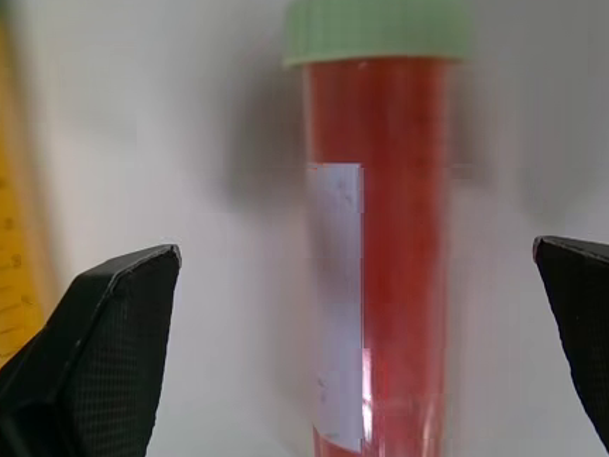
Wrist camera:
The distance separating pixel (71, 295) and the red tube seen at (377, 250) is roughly 5.2 centimeters.
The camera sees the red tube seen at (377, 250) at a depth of 10.2 centimeters.
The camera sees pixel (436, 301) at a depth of 10.6 centimeters.
